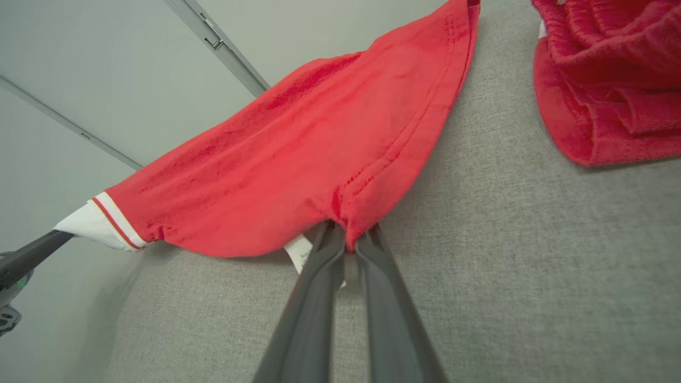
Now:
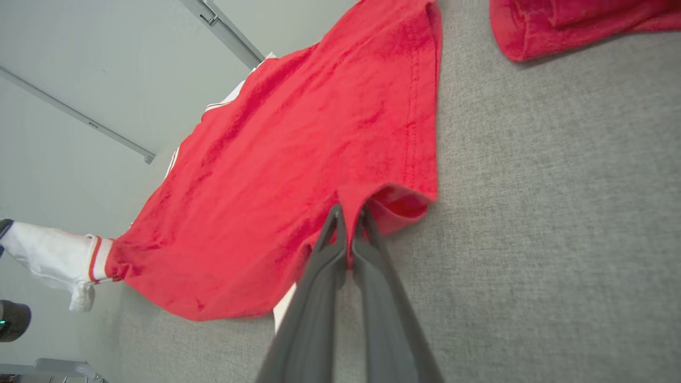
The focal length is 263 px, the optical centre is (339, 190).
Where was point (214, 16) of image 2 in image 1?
[219, 40]
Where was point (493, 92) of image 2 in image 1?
[548, 197]
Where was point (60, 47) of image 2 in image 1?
[58, 57]
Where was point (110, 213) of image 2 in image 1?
hidden
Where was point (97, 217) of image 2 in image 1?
hidden
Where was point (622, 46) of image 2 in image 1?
out of view
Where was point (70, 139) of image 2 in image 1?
[60, 148]
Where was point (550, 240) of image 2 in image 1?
out of view
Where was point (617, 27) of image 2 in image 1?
out of view
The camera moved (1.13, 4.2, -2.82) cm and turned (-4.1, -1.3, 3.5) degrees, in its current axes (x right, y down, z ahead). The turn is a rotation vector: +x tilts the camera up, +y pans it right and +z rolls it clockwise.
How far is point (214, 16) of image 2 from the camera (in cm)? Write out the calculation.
Match in image 1: (219, 40)
Lens distortion: small
Corrected for the turn = (219, 40) rotated by (4.1, 1.3, -3.5) degrees = (211, 24)
Shift in y = 24 - 16 = 8 px, too small to triangulate
Depth by eye ≈ 63.3 cm
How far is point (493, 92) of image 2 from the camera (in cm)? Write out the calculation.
Match in image 1: (548, 197)
Lens distortion: small
Corrected for the turn = (548, 197) rotated by (4.1, 1.3, -3.5) degrees = (558, 165)
Shift in y = 165 - 92 = 73 px
Pixels from centre = 165 - 190 = -25 px
Depth = (focal length * move down - pixels from centre * move ahead) / shift = (263 * 4.2 - (-25) * (-2.82)) / 73 = (1104.6 - 70.5) / 73 = 1034.1 / 73 = 14.2 cm
